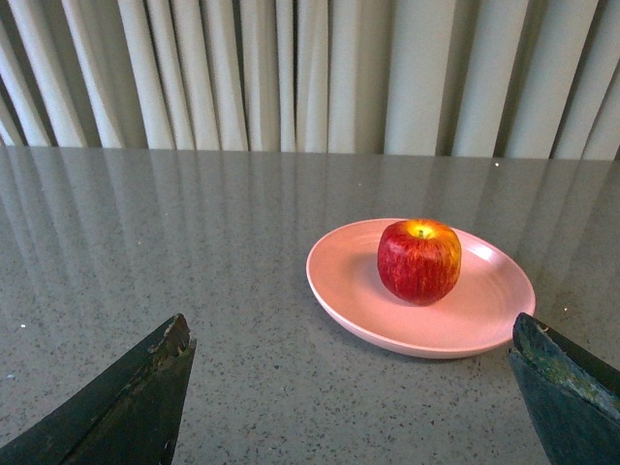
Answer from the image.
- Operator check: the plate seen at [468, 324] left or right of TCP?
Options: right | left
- right
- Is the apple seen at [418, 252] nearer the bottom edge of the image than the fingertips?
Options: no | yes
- no
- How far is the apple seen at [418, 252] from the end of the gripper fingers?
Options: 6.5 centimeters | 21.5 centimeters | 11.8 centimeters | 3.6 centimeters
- 21.5 centimeters
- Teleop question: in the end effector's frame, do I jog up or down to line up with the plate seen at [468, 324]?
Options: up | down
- down
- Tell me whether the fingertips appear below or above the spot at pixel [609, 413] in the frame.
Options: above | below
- above
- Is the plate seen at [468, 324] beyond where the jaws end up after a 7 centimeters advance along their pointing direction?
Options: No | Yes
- Yes
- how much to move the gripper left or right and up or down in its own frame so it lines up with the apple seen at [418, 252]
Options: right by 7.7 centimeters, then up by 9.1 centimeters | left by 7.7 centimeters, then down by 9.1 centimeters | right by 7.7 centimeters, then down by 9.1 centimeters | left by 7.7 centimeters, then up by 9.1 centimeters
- right by 7.7 centimeters, then down by 9.1 centimeters
